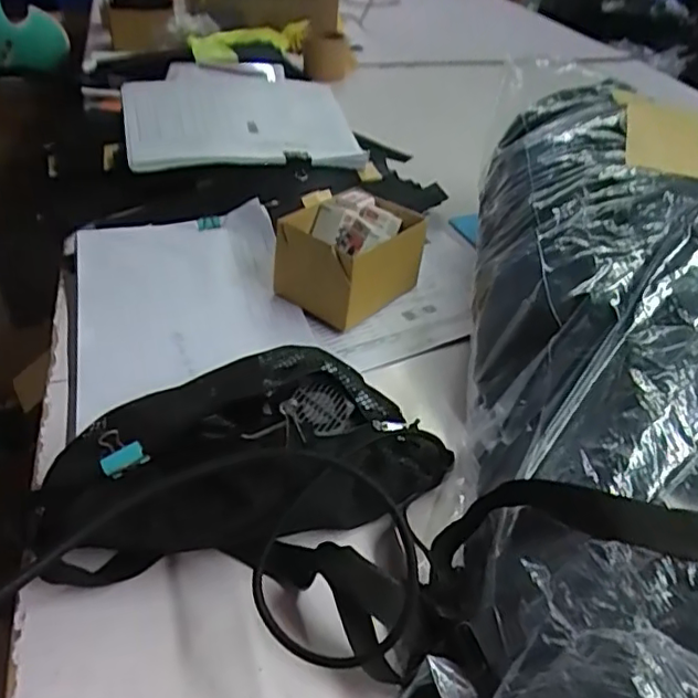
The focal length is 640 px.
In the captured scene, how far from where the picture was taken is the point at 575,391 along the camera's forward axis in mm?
434

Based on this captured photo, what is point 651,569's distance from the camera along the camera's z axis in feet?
1.041

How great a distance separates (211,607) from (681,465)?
301 mm

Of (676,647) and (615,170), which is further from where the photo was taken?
(615,170)

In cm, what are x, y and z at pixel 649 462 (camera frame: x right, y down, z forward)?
(17.8, 6.7, 37.8)

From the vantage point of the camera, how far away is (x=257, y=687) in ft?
1.231

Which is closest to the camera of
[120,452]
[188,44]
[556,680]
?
[556,680]

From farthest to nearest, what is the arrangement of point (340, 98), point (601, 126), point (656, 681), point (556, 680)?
point (340, 98)
point (601, 126)
point (556, 680)
point (656, 681)

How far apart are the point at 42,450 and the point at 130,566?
14.0 centimetres

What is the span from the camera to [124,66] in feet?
3.537

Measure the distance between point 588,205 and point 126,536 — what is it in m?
0.422

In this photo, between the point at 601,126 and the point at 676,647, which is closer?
the point at 676,647

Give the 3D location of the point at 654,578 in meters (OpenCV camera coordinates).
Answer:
(0.150, 0.113, 0.314)

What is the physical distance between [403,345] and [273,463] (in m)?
0.279

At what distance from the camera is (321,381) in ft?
1.499

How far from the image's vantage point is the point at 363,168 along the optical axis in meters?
0.857

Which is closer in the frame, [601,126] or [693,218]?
[693,218]

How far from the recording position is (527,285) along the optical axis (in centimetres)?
48.6

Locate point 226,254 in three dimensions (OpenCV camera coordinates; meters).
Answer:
(-0.133, -0.103, 0.693)

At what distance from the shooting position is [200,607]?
408 mm

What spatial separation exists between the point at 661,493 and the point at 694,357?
0.111m

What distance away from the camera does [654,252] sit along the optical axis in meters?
0.469

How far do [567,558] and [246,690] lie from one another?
0.200 m
